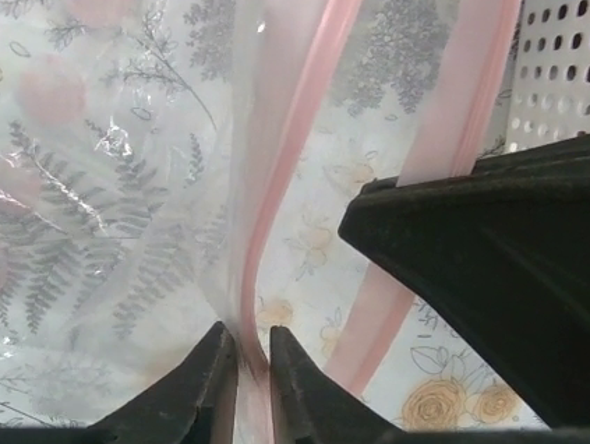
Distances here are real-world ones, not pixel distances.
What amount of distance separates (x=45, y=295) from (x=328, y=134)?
0.146 metres

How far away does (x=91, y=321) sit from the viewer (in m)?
0.241

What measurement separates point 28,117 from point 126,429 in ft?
0.592

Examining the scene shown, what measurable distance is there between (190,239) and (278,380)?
0.150 metres

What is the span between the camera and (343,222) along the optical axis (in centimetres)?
14.1

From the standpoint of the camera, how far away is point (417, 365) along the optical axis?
300mm

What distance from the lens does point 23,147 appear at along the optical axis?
0.218 metres

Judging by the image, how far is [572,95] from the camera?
0.216 meters

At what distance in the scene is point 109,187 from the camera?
9.12 inches

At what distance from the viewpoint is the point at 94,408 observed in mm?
250

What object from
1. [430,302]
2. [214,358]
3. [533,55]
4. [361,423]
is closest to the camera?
[361,423]

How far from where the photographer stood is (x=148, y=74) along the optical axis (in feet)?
0.746

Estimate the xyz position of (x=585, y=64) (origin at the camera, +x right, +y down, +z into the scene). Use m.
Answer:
(0.104, -0.056, 0.209)

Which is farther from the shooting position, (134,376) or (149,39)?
(134,376)

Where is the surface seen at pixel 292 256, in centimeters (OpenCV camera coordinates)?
(-0.2, 1.7, 26.4)

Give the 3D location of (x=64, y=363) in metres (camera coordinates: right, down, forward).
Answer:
(-0.106, 0.065, 0.241)

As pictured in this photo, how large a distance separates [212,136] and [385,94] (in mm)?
82

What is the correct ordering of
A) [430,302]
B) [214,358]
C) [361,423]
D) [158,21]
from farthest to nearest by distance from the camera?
[158,21] > [430,302] > [214,358] > [361,423]

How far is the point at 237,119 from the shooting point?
0.789 ft

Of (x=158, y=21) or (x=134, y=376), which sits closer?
(x=158, y=21)

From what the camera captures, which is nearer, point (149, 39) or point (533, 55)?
point (149, 39)

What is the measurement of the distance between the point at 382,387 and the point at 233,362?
0.185m

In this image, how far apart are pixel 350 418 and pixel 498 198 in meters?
0.056
